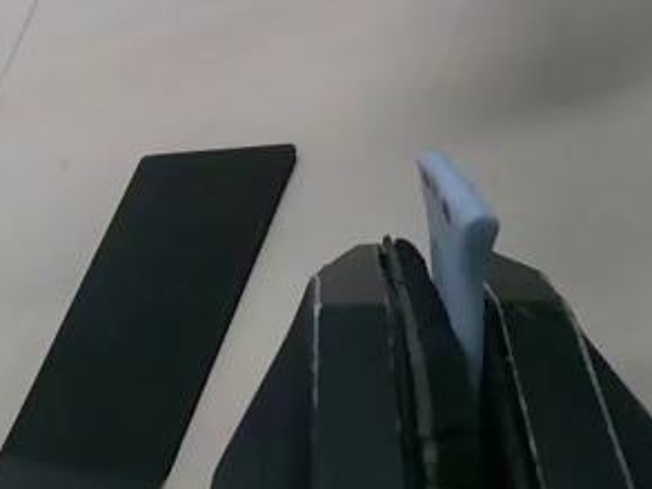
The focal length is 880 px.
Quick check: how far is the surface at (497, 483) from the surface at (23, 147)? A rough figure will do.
My estimate is 27cm.
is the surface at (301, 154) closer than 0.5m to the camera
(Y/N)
Y
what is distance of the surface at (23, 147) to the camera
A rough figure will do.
The depth is 30cm.
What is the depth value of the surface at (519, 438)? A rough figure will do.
Its depth is about 6cm.
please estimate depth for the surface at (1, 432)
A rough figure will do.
Its depth is about 22cm.
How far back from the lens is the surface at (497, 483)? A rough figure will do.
It's 6cm away.
